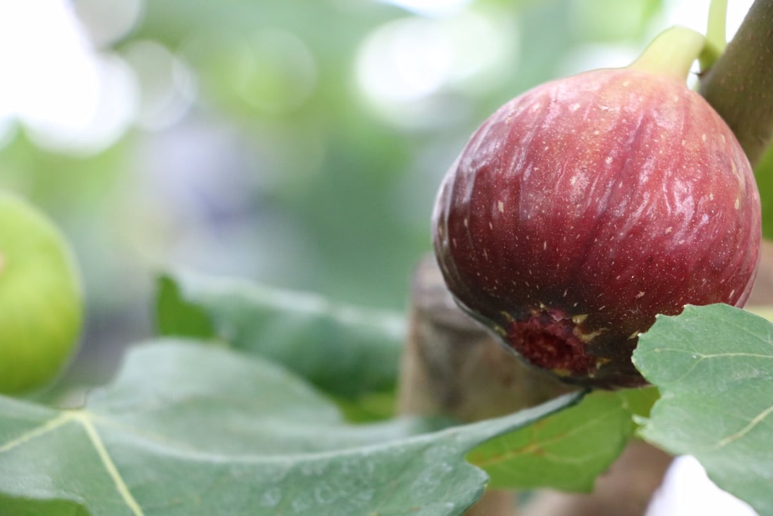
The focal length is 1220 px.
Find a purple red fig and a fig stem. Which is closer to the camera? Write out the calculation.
Purple red fig: at (598, 219), depth ≈ 16.8 cm
Fig stem: at (671, 53), depth ≈ 19.0 cm
Compare the depths: 16.8 < 19.0
Closer to the camera: purple red fig
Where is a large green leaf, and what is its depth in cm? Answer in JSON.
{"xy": [286, 329], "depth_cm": 30.0}
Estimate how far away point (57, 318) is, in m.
0.262
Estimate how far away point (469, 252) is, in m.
0.182
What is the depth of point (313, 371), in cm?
30.3
